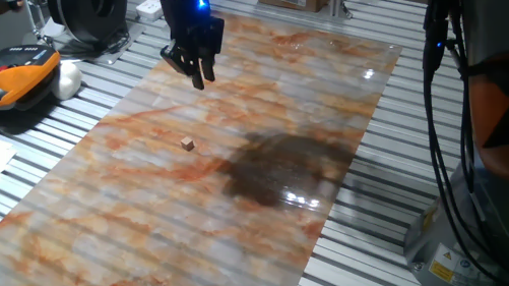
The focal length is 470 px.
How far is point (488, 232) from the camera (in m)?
0.658
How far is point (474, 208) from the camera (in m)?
0.665
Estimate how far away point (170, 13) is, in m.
0.713
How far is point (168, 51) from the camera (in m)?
0.739
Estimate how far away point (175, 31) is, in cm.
73.2
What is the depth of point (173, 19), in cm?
71.8
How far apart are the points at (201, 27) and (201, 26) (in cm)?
0.2
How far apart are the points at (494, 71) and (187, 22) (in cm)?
44.4
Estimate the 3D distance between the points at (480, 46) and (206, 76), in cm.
48.8
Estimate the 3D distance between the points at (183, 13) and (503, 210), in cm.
54.3
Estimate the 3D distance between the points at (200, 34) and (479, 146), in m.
0.468
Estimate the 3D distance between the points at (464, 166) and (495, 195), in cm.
6.1
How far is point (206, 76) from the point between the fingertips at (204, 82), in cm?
1.5
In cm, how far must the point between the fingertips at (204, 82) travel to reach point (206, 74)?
1.6
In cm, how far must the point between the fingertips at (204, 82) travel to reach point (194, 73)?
4.4
